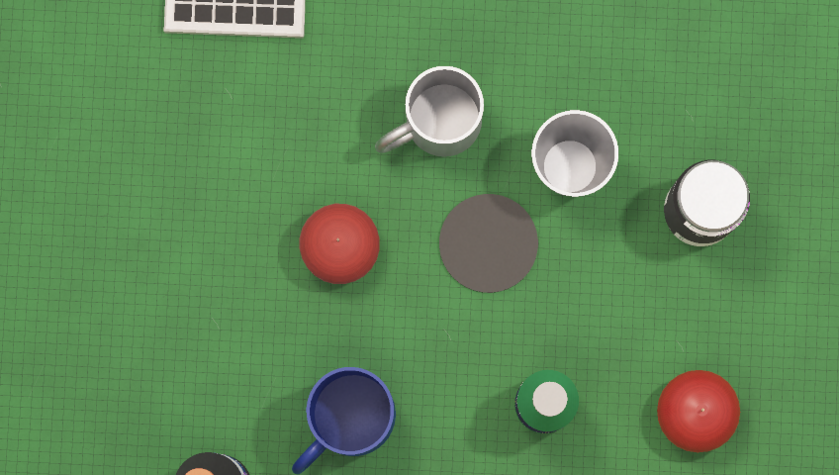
Prompt: what is distance of the mug located at [439, 114] to the camera
Tell me briefly.
Response: Maybe 2.65 meters.

Prompt: Give the depth of the coaster located at [488, 242] relative to the camera. Tell me briefly.
Response: Around 2.64 meters.

Prompt: The bottle located at [546, 402] is how far from the camera? Tell me briefly.
Response: Close to 2.49 meters.

Prompt: Depth estimate for the spot at [460, 251], please. Tell me briefly.
Response: About 2.64 meters.

Prompt: Straight-line distance, the coaster located at [488, 242] to the mug located at [439, 114]? Tell me briefly.
Response: I get 0.13 meters.

Prompt: Check: the spot at [699, 417] nearer than 4 meters to camera?
Response: yep

